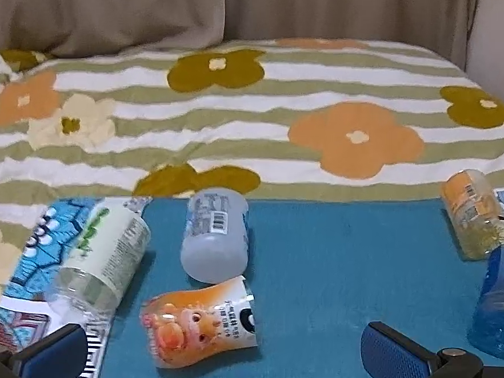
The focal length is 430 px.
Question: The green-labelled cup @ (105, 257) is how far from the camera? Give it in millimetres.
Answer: 361

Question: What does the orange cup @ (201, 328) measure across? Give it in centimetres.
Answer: 5.5

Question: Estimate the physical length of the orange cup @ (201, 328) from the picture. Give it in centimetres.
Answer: 8.1

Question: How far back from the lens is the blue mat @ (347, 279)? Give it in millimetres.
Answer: 394

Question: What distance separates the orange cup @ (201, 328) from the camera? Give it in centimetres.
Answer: 31.1

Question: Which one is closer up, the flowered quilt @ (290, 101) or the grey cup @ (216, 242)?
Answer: grey cup

